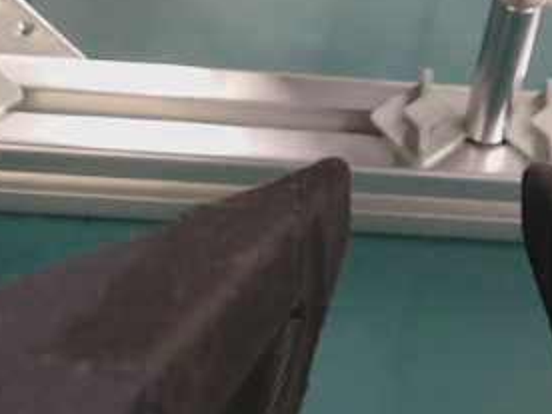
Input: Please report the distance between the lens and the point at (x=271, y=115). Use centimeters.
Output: 32.6 cm.
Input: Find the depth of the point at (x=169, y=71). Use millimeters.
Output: 329 mm.
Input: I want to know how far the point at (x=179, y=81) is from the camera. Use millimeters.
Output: 327 mm.
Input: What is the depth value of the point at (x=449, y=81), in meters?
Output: 0.365 m.
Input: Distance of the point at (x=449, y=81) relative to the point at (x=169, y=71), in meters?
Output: 0.085 m.
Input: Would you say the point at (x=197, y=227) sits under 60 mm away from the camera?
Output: No.
